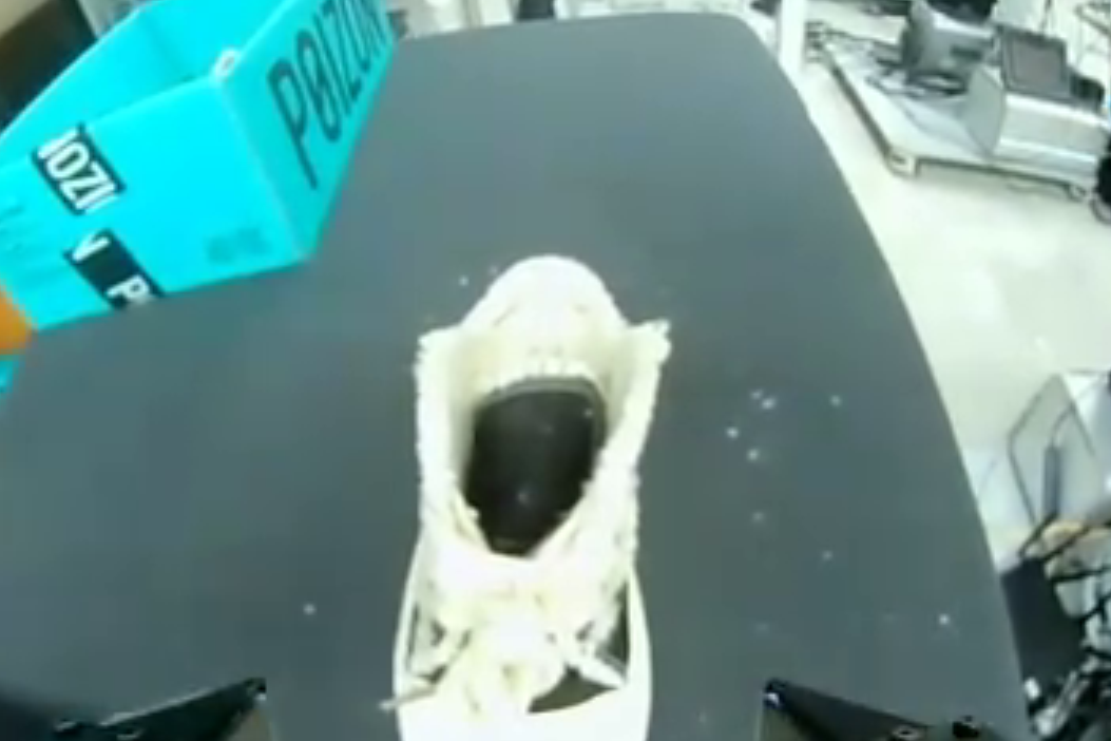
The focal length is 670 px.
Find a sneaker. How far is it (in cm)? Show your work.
Position in the image: (517, 704)
Endpoints: (420, 547), (635, 562)
Apparent size = √((635 - 420)² + (562 - 547)²) = 216 px
True size ≈ 7.0 cm
Distance = focal length · true size / apparent size = 670 · 7.0 / 216 = 21.7 cm
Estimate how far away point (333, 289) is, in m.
0.421
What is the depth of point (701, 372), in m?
0.338
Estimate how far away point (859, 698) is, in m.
0.238
